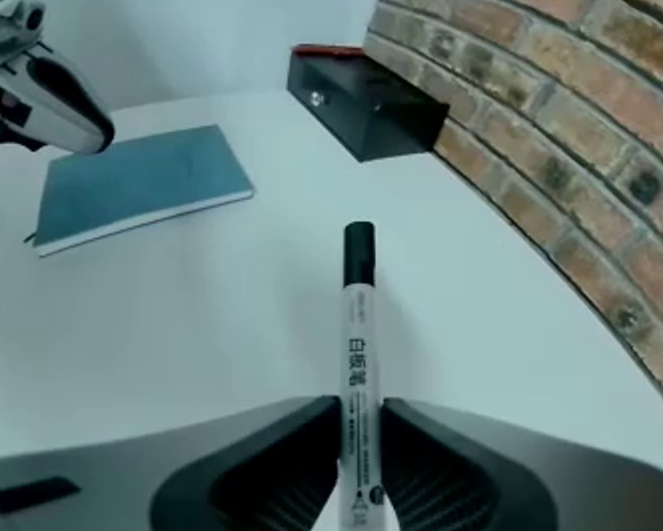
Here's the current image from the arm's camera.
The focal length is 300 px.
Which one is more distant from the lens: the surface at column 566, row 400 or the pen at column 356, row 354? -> the surface at column 566, row 400
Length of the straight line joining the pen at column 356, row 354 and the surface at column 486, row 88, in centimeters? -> 38.7 cm
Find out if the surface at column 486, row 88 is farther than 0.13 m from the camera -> yes
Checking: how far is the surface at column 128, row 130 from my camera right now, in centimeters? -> 35.7 cm
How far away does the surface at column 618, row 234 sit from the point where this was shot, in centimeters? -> 24.4 cm
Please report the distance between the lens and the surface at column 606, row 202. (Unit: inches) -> 9.7 in
